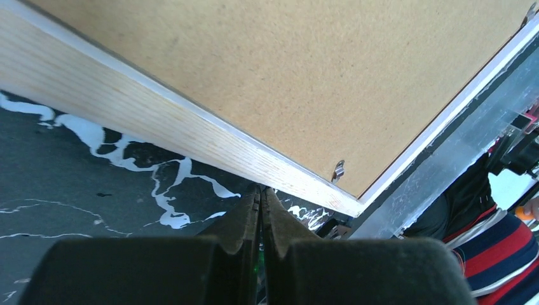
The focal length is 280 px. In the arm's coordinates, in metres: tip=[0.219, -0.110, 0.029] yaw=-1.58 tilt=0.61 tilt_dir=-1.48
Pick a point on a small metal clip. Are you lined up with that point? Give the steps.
Small metal clip: pixel (339, 169)
Where the gripper would land if lowered vertically: (251, 177)
Error right in the picture ≈ 0.079 m
Error up in the picture ≈ -0.045 m (measured in the arm's xy plane; from this camera angle, the point appears above the landing spot)
Picture right, in the arm's axes = (cos(yaw), sin(yaw)) = (cos(-1.58), sin(-1.58)) = (-0.009, -1.000)
Picture up, in the arm's axes = (-sin(yaw), cos(yaw)) = (1.000, -0.009)
Move = error right * picture right + error up * picture up = 0.079 * (-0.009, -1.000) + (-0.045) * (1.000, -0.009) = (-0.046, -0.079) m
New position = tip + move = (0.219, -0.110) + (-0.046, -0.079) = (0.173, -0.189) m
Length of the move = sqrt((-0.046)^2 + (-0.079)^2) = 0.091 m
Lined up (within 0.02 m)? 0.091 >= 0.02, so no
